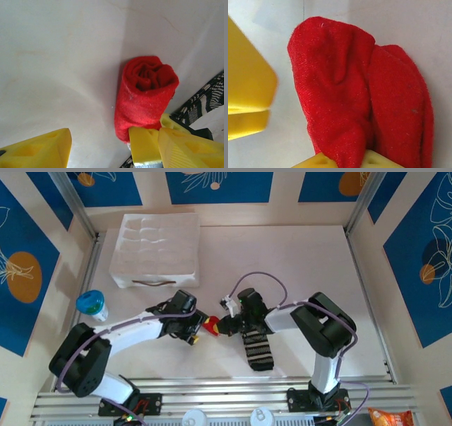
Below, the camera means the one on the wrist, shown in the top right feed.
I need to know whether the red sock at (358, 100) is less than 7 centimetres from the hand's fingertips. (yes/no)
yes
